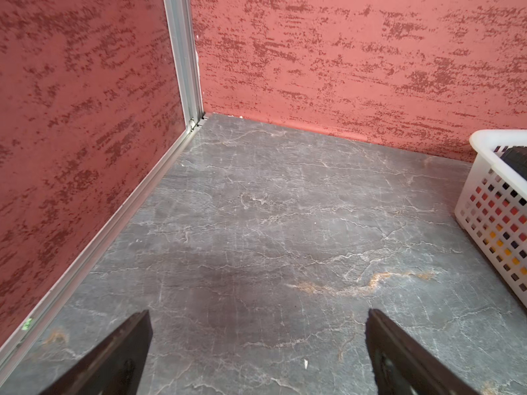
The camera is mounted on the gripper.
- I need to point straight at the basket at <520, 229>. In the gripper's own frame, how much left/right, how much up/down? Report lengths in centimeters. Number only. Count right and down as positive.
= [26.6, 4.1]
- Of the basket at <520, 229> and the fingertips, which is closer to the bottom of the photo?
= the fingertips
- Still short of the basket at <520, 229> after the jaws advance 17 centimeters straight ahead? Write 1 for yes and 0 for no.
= 0
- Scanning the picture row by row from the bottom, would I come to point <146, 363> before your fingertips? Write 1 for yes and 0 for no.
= 1
